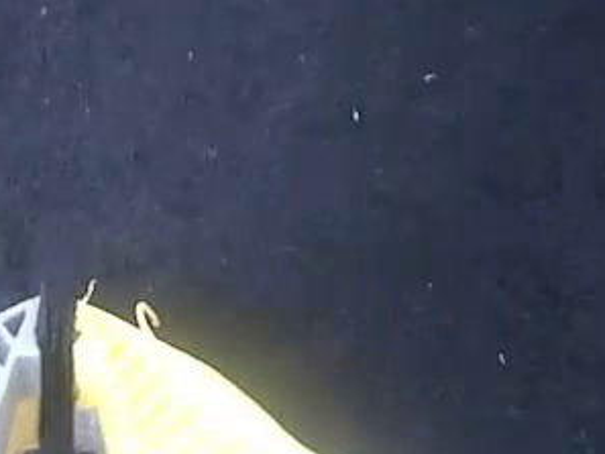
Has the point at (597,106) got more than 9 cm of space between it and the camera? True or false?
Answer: true
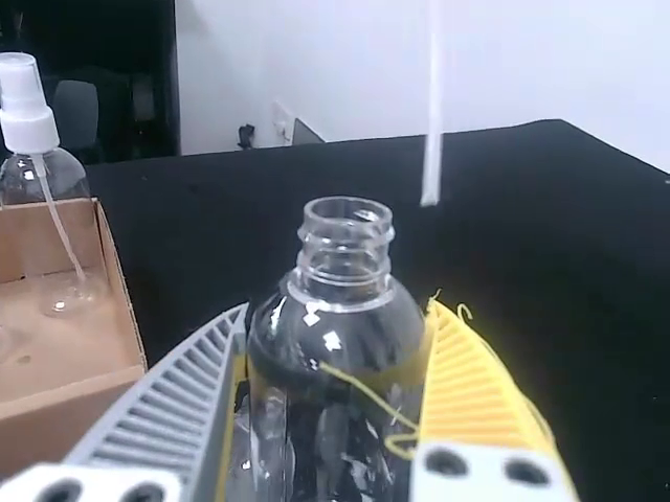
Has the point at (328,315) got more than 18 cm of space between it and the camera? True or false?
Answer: false
